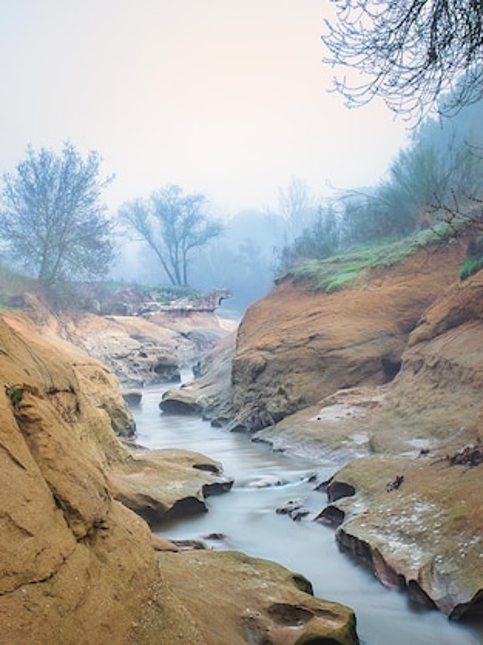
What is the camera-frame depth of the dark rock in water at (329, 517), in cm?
696.5
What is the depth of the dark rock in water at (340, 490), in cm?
766.8
